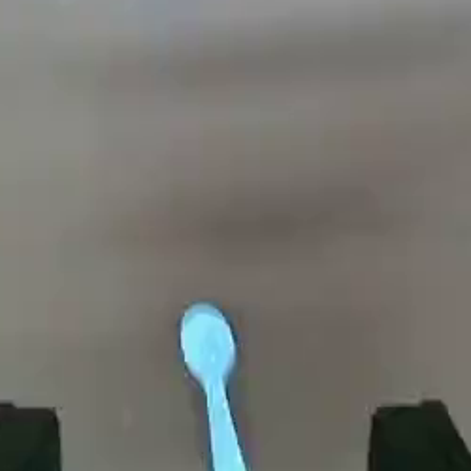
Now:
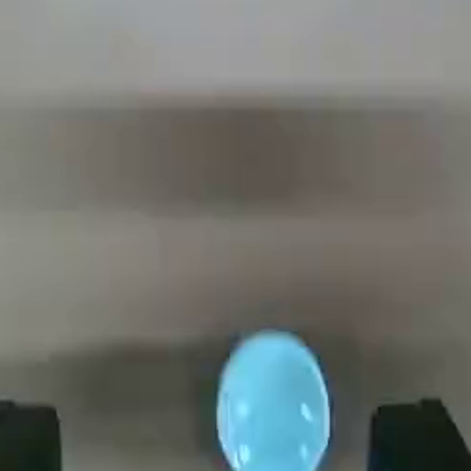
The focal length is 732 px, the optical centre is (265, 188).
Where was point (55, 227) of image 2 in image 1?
[99, 269]
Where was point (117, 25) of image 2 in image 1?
[118, 180]
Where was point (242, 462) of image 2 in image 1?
[195, 367]
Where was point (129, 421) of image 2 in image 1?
[142, 353]
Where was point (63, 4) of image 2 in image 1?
[92, 174]
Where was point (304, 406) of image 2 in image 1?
[220, 339]
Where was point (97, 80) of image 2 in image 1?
[111, 204]
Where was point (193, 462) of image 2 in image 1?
[175, 370]
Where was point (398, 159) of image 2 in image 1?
[251, 225]
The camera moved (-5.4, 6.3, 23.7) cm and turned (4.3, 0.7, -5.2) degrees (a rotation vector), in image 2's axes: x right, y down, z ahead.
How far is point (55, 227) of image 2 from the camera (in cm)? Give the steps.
Match in image 1: (99, 269)
Lens distortion: small
Corrected for the turn = (99, 269) rotated by (-4.3, -0.7, 5.2) degrees = (79, 309)
Disparity in y = 309 - 227 = 82 px
Pixels from centre = 309 - 188 = 121 px
Depth = (focal length · move down - pixels from centre · move ahead) / disparity = (732 · 6.3 - 121 · 23.7) / 82 = (4611.6 - 2867.7) / 82 = 1743.9 / 82 = 21.3 cm
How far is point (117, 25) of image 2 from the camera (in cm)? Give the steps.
Match in image 1: (118, 180)
Lens distortion: small
Corrected for the turn = (118, 180) rotated by (-4.3, -0.7, 5.2) degrees = (107, 221)
Disparity in y = 221 - 25 = 196 px
Pixels from centre = 221 - 188 = 33 px
Depth = (focal length · move down - pixels from centre · move ahead) / disparity = (732 · 6.3 - 33 · 23.7) / 196 = (4611.6 - 782.1) / 196 = 3829.5 / 196 = 19.5 cm
